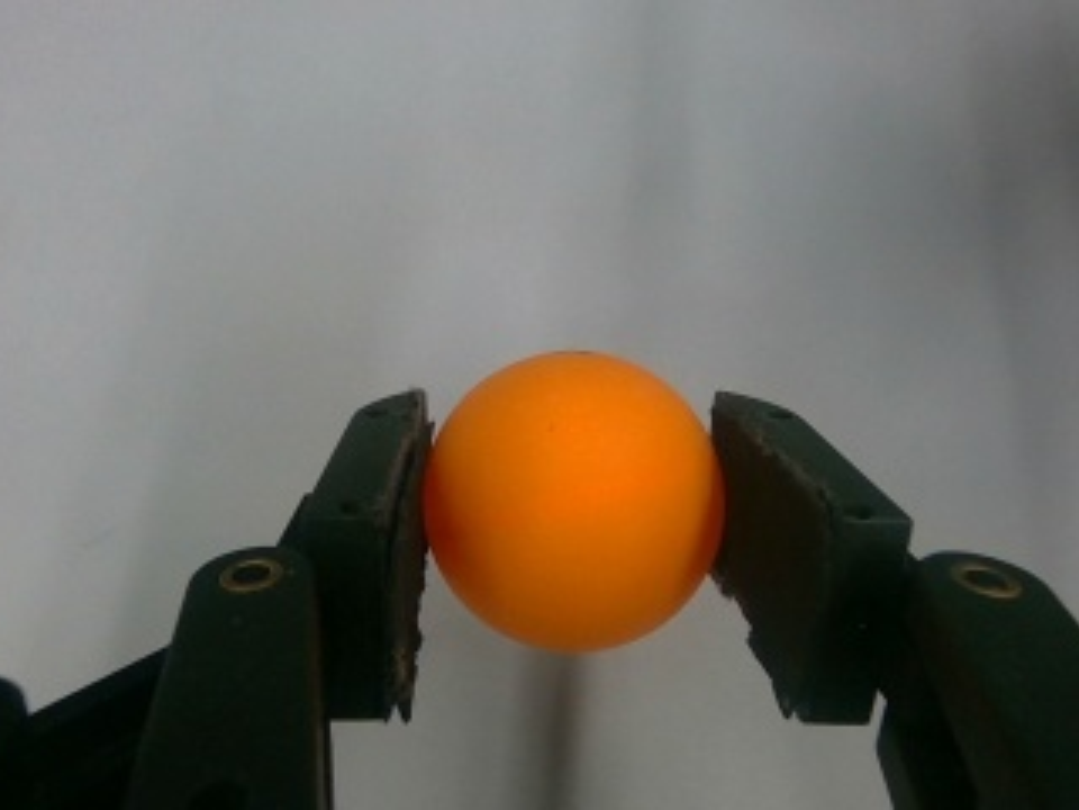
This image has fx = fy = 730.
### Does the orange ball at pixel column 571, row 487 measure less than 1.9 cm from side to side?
No

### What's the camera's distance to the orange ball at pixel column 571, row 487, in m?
Depth: 0.073 m.

